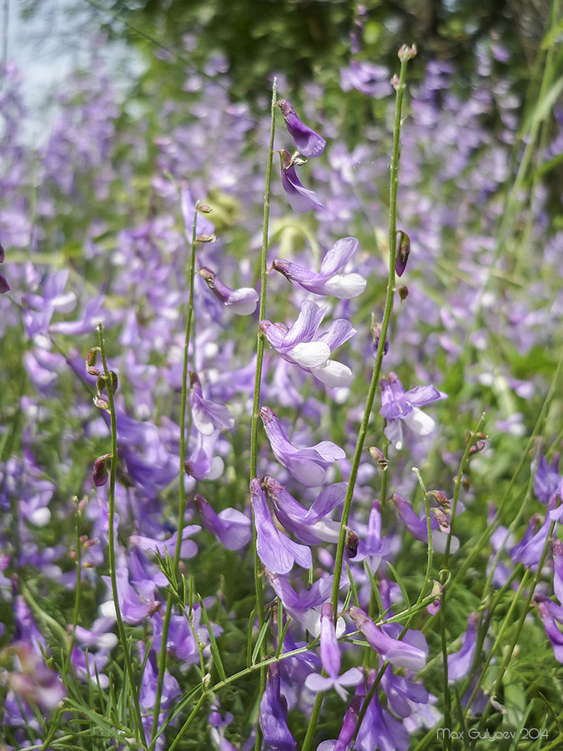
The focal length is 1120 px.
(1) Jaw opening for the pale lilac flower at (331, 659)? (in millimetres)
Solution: 8 millimetres or so.
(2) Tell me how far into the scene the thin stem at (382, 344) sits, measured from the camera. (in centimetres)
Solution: It's 18.2 centimetres away.
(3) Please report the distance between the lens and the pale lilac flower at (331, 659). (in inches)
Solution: Depth: 6.9 inches.
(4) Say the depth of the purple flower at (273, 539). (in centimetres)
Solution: Somewhere near 18.9 centimetres.
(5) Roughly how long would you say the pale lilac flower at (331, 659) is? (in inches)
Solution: Looks like 0.6 inches.
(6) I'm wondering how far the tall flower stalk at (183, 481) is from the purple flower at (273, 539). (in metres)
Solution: About 0.020 metres.
